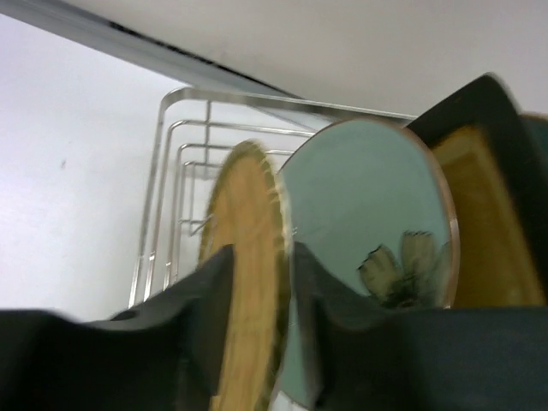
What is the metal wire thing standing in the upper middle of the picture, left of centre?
It looks like a wire dish rack.
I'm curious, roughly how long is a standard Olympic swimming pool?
An Olympic swimming pool is 50 metres long.
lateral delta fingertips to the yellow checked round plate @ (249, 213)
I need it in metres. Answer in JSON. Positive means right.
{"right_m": -0.009}
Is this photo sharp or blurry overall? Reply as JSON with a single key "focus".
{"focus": "blurry"}
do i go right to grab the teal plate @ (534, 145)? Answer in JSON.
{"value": true}
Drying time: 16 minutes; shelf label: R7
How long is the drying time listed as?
The drying time is listed as 16 minutes.
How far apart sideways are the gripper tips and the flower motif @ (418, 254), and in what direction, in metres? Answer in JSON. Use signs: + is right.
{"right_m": 0.078}
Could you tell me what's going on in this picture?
Dark gripper fingers are around a plate seen nearly edge-on, with other plates and wire racking on a pale surface behind it.
